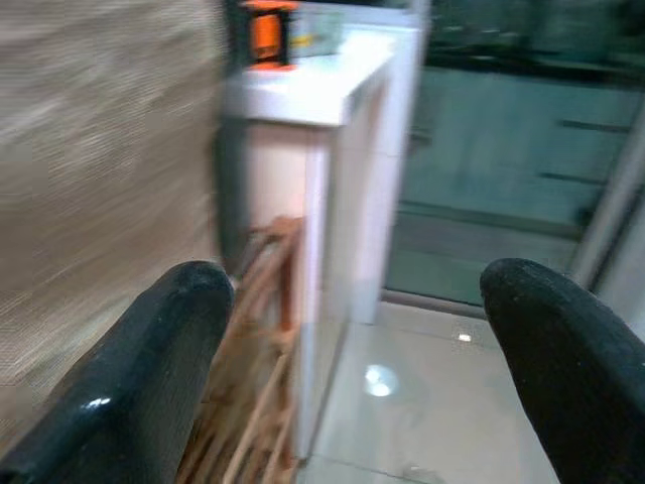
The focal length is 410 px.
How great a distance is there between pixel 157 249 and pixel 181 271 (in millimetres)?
172

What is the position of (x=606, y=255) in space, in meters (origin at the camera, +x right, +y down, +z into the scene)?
(0.757, 0.038, 1.100)

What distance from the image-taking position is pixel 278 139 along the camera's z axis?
18.36 inches

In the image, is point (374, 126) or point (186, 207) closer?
point (186, 207)

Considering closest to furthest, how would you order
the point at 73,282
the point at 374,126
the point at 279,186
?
the point at 73,282
the point at 279,186
the point at 374,126

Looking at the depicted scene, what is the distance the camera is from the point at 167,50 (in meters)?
0.221

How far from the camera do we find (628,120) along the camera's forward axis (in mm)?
1009

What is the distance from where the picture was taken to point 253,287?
1.332 feet

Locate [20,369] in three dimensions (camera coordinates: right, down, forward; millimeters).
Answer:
(-121, 51, 164)

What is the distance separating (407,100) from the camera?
0.896 m

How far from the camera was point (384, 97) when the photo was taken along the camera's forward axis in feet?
2.943

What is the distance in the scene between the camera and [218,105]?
0.295 m

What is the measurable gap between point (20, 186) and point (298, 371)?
0.559m

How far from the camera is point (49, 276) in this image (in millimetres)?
172

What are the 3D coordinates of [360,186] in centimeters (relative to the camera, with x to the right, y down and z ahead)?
(7.5, -11.6, 86.7)

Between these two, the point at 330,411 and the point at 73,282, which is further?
the point at 330,411

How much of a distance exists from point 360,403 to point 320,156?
0.682 m

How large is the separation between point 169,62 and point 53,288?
132mm

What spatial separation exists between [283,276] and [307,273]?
33 mm

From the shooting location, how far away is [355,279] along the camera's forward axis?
3.509 feet

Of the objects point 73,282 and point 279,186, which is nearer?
point 73,282

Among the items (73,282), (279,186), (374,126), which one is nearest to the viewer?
(73,282)

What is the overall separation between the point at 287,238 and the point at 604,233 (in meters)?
0.970
